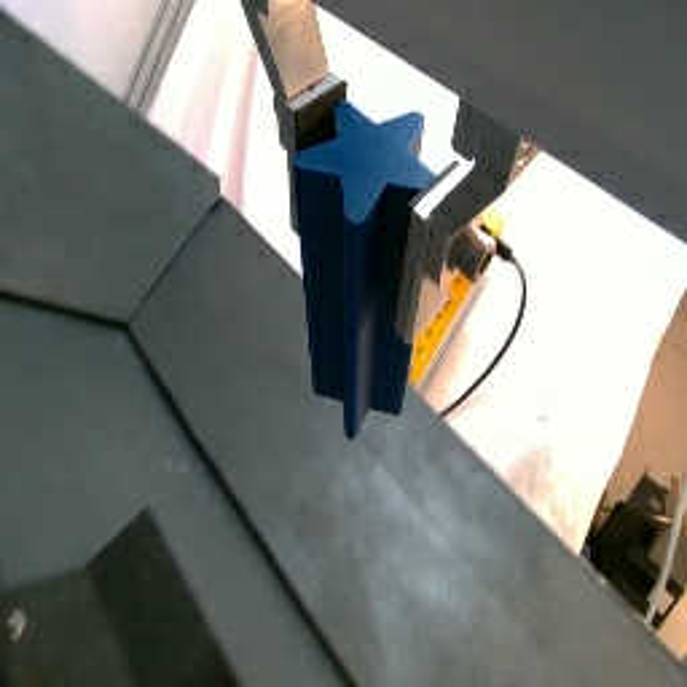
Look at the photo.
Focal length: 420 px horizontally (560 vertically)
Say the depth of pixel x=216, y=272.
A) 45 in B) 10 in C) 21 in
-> C
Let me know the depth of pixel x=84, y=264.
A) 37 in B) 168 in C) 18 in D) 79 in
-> C
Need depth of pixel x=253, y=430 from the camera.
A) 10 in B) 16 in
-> B
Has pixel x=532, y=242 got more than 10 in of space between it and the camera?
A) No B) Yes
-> B
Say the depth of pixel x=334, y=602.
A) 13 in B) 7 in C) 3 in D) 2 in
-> A
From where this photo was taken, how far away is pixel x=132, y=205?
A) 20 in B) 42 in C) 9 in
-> A
